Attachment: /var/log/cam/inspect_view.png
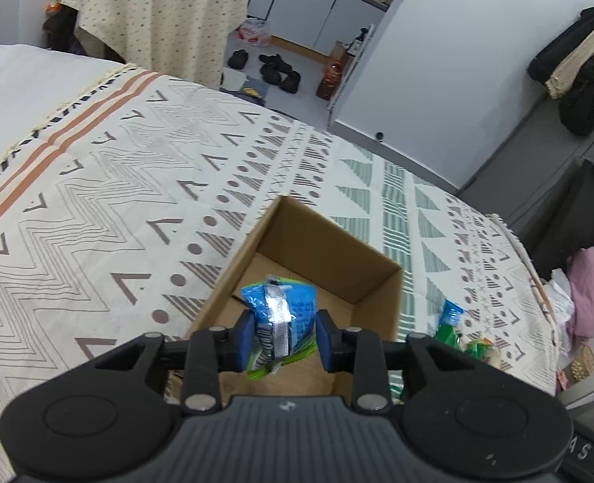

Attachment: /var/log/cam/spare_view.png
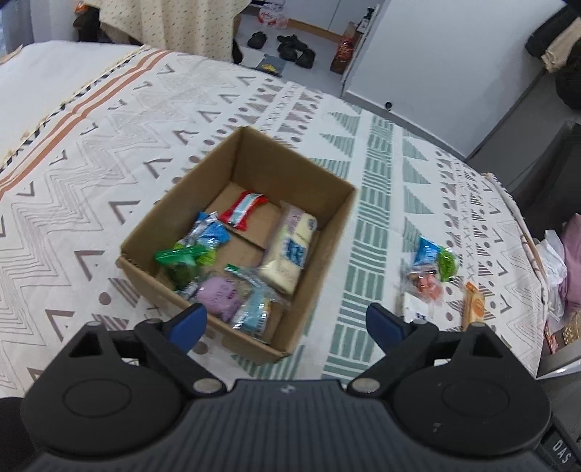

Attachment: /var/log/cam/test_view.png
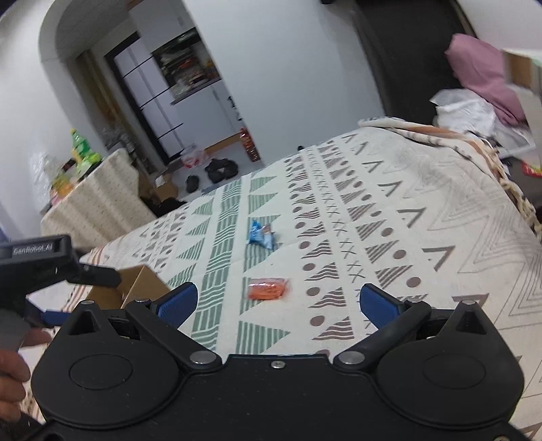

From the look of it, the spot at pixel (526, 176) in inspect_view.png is 111.9 cm from the camera.
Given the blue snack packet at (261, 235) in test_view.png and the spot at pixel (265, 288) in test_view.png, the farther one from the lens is the blue snack packet at (261, 235) in test_view.png.
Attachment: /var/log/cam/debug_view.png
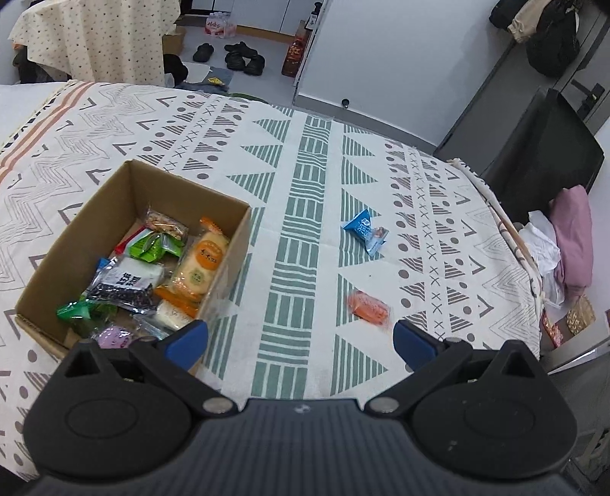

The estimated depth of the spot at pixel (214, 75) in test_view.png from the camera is 255.7 cm.
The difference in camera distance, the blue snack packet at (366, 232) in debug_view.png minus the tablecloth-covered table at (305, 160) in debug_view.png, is -8.8 cm.
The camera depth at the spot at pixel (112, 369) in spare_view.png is 5.7 cm.
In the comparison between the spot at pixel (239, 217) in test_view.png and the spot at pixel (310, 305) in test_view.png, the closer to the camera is the spot at pixel (310, 305) in test_view.png.
